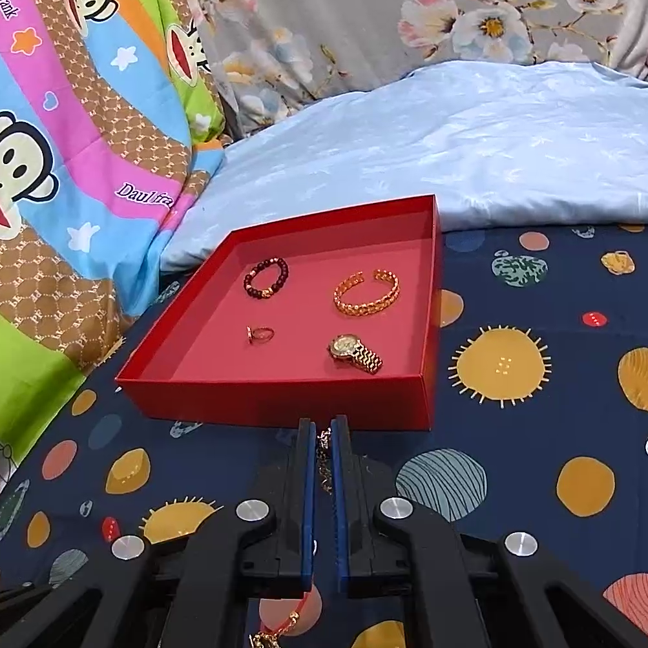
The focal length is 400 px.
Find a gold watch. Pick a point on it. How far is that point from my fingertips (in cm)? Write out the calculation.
Where the fingertips would meet: pixel (326, 444), depth: about 12.9 cm
Gold watch: pixel (347, 345), depth: about 29.0 cm
Ahead = object depth - fingertip depth = 29.0 - 12.9 = 16.1 cm
Right of the fingertips: about 1.7 cm
Down from the fingertips: about -2.8 cm
Straight-line distance = sqrt(ahead^2 + right^2 + down^2) = sqrt(16.1^2 + 1.7^2 + (-2.8)^2) = 16.4 cm
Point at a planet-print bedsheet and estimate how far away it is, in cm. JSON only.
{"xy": [638, 436], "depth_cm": 17.2}
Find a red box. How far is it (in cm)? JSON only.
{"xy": [197, 366], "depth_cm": 35.5}
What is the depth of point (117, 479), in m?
0.275
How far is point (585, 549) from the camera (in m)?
0.143
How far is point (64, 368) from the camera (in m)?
0.399
